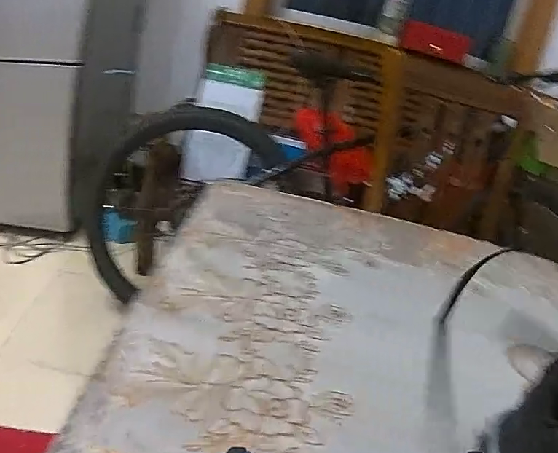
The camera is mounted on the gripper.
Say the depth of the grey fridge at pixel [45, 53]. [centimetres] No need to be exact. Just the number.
172
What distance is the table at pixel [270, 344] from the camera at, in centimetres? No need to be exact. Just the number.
42
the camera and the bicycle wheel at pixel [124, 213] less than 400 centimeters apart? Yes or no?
Yes.
